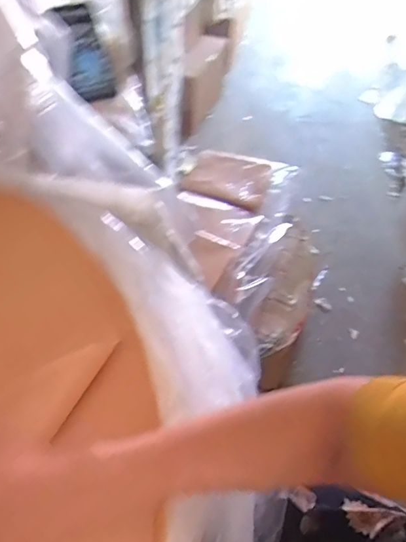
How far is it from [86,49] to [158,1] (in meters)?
0.436

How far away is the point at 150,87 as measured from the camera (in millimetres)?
1242

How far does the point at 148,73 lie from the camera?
4.017ft

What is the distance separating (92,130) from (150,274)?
0.602ft

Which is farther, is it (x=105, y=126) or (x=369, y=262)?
(x=369, y=262)

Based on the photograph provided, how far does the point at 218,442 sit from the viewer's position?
1.169 ft

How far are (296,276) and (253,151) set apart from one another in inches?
37.17

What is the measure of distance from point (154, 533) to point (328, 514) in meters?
0.195

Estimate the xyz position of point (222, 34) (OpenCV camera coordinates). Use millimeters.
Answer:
(73, -903, 1833)

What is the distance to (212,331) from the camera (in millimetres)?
550

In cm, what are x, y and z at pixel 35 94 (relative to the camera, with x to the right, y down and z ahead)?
(-17.3, -18.2, 48.6)

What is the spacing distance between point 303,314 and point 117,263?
66.6 cm

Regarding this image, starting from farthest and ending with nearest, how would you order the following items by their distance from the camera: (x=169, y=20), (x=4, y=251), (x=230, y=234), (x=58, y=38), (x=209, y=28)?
(x=209, y=28) > (x=169, y=20) > (x=230, y=234) > (x=4, y=251) > (x=58, y=38)

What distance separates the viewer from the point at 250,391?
53.0 centimetres

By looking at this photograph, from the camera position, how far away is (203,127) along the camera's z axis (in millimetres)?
1955

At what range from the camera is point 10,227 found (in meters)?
0.628

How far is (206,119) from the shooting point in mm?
1935

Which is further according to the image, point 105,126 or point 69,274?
point 69,274

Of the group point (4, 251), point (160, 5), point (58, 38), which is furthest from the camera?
point (160, 5)

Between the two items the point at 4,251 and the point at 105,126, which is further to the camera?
the point at 4,251

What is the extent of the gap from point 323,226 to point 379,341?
498 millimetres

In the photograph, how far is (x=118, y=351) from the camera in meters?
0.625

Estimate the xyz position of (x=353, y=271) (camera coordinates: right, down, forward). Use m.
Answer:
(0.438, 0.003, 1.373)
